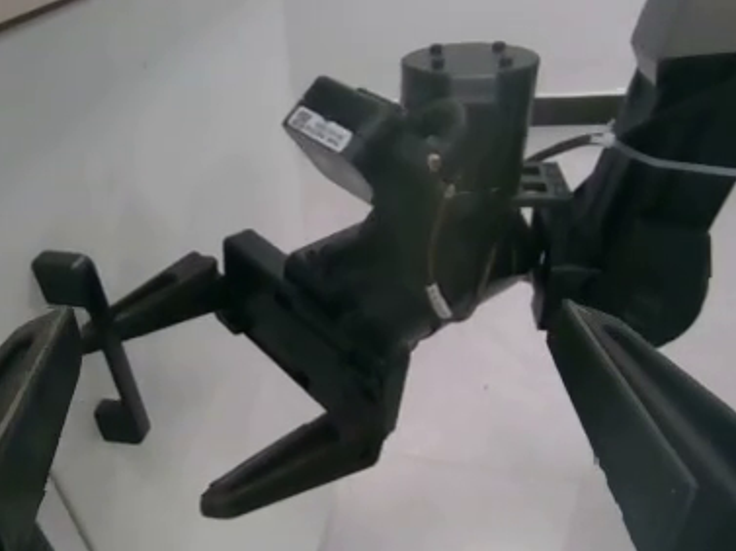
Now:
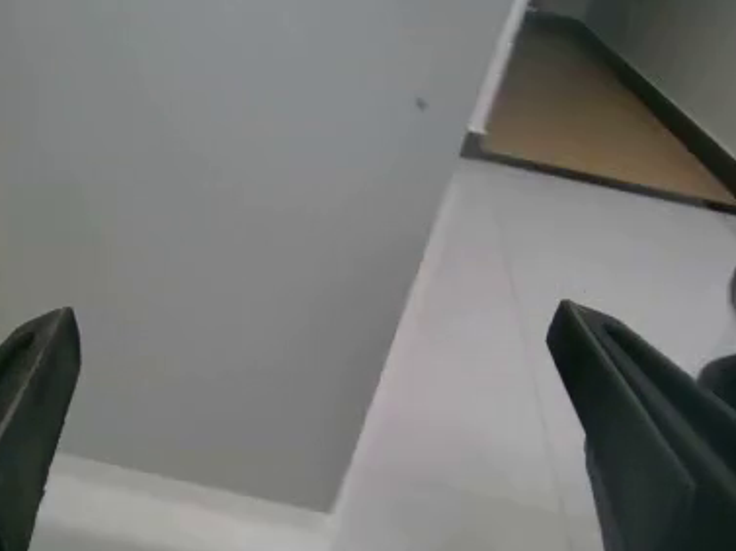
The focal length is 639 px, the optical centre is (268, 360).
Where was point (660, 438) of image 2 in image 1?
on the gripper
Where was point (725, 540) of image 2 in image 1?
on the gripper
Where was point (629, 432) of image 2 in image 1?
on the gripper
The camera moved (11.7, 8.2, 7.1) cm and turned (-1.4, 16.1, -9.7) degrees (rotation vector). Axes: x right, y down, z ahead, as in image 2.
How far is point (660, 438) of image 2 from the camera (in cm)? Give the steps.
In image 1: it moves with the camera, so can't triangulate
Estimated depth ≈ 9.1 cm
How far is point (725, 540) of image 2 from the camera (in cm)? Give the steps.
In image 1: it moves with the camera, so can't triangulate
Estimated depth ≈ 7.8 cm
